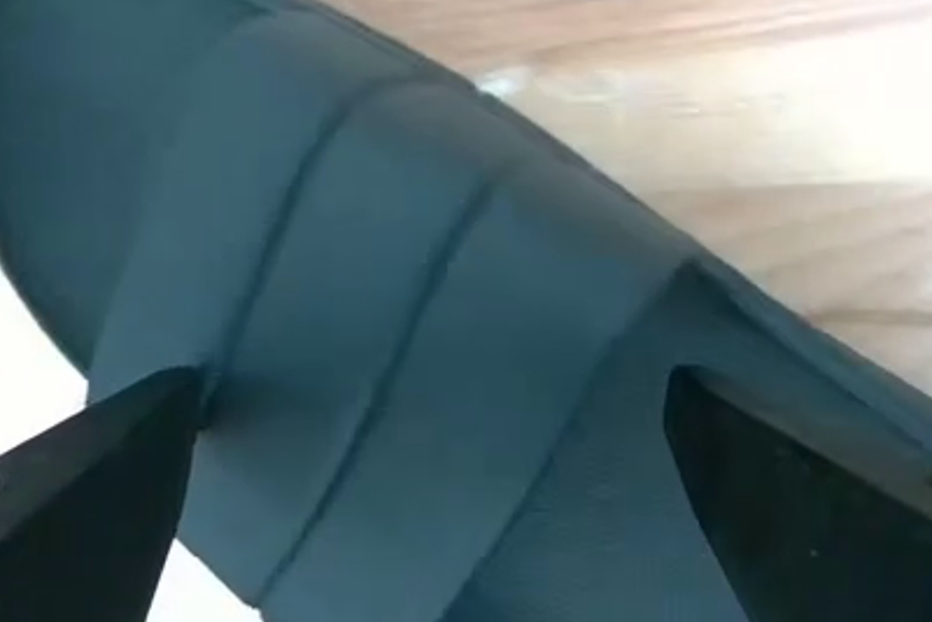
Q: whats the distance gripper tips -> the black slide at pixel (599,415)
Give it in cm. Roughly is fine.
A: ~5 cm
